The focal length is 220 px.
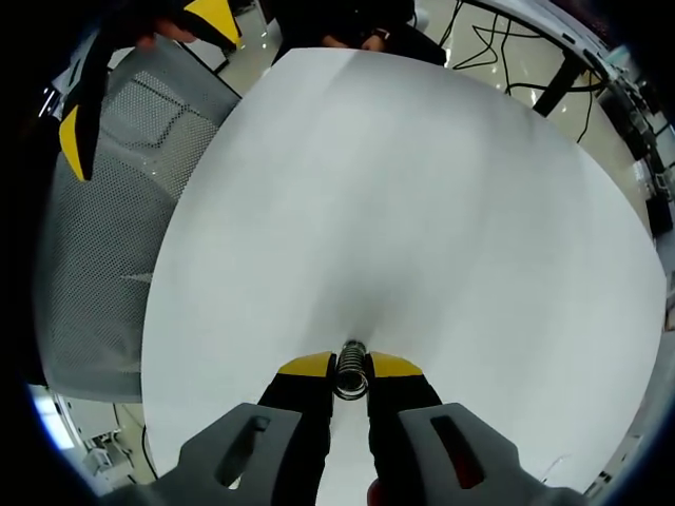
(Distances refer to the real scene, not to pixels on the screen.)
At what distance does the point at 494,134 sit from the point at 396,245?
167mm

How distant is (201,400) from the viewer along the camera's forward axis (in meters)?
0.148

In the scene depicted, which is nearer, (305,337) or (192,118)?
(305,337)

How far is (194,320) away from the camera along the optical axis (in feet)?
0.530

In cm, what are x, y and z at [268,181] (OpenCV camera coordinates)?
(-6.7, -6.5, 17.6)

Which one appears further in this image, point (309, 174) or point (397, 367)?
point (309, 174)

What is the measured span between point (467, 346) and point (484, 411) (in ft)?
0.230

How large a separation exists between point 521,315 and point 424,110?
0.210 m

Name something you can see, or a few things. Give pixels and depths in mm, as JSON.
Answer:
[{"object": "spring", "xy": [350, 376], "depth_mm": 94}]

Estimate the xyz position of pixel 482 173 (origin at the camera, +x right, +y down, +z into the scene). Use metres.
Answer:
(0.121, -0.075, 0.161)

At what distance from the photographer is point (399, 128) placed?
17.5 centimetres

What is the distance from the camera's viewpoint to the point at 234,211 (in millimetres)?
174

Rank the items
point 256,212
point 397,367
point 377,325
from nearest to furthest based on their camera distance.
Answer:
point 397,367
point 377,325
point 256,212

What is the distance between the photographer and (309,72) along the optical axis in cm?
20.1

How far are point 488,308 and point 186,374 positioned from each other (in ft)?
0.906

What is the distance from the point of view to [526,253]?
0.481 ft

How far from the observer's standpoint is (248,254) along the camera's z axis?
6.55 inches

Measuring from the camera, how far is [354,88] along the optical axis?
189 mm
